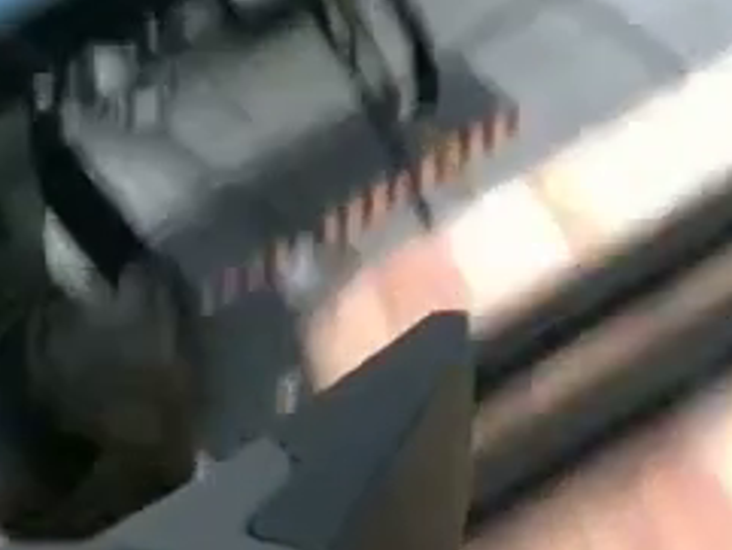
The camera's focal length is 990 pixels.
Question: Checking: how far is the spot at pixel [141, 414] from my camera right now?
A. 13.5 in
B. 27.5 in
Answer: A. 13.5 in

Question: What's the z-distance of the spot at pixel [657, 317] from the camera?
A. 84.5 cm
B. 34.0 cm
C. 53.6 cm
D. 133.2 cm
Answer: B. 34.0 cm

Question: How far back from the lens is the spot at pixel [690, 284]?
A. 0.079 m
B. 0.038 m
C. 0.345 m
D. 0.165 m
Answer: C. 0.345 m

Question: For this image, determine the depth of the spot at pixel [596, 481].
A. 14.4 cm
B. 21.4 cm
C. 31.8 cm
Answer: C. 31.8 cm

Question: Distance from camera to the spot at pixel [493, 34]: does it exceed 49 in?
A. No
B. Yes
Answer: B. Yes

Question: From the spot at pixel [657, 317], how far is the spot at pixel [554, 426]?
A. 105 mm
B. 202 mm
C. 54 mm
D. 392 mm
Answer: C. 54 mm

